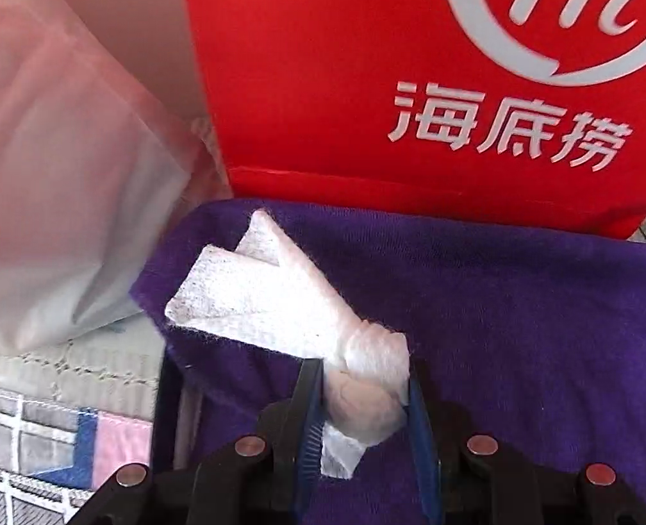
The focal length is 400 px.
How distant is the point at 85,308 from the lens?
0.145 meters

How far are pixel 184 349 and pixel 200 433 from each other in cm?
3.4

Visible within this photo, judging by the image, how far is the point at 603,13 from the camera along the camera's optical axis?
0.076m

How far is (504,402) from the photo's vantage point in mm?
156

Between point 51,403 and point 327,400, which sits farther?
point 51,403

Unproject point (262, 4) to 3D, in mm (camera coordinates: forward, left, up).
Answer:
(94, 19, 73)

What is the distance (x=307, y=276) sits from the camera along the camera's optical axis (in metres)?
0.130

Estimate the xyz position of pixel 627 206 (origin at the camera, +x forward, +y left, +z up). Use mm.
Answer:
(150, -148, 29)

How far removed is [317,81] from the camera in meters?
0.117

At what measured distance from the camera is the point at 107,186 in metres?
0.132

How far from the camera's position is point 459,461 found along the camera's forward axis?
0.232ft

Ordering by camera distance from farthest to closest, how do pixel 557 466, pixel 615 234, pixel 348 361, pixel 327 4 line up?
pixel 615 234 → pixel 557 466 → pixel 348 361 → pixel 327 4

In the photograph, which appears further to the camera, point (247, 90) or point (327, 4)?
point (247, 90)

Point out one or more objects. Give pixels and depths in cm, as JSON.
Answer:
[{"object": "purple towel", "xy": [563, 340], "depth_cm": 17.0}, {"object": "crumpled white cloth wipe", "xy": [281, 301], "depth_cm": 12.7}, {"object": "red paper bag", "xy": [434, 19], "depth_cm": 9.2}]

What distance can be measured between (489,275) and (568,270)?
4.5cm

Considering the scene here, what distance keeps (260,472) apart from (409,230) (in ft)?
0.398

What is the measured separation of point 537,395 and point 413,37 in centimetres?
15.9

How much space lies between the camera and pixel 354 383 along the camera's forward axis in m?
0.111
